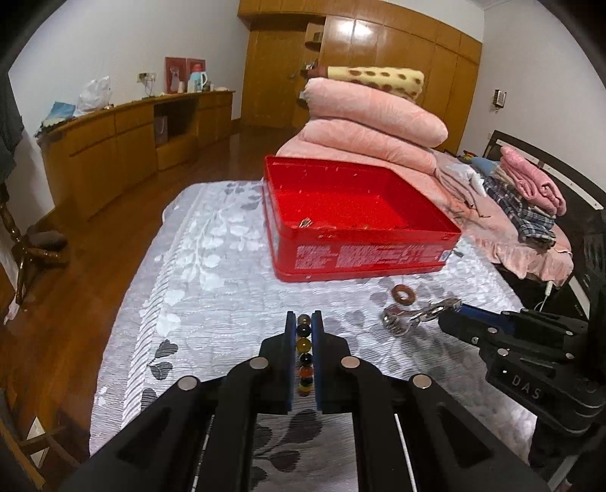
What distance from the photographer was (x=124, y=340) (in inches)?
6.09

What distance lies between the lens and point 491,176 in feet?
3.300

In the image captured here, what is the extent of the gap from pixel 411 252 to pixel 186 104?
91.11 inches

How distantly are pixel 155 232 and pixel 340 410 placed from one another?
4.111ft

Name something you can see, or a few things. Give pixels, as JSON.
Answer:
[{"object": "bead bracelet", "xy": [304, 353]}]

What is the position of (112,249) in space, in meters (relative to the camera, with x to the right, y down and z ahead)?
(-0.963, -0.043, 0.881)

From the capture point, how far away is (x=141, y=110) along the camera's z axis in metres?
1.050

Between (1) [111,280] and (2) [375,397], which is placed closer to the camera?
(2) [375,397]

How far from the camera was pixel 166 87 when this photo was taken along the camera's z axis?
1557 mm

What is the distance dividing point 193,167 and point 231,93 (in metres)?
1.242

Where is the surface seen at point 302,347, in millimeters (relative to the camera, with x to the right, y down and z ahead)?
(0, 47, 115)

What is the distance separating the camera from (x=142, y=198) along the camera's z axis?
123.2 cm

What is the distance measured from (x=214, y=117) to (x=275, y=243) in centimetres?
248.3

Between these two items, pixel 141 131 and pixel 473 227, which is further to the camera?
pixel 141 131

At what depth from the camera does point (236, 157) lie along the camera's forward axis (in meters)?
1.964

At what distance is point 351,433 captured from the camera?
0.134m

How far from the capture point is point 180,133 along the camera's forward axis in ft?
5.869

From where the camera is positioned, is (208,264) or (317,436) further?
(208,264)
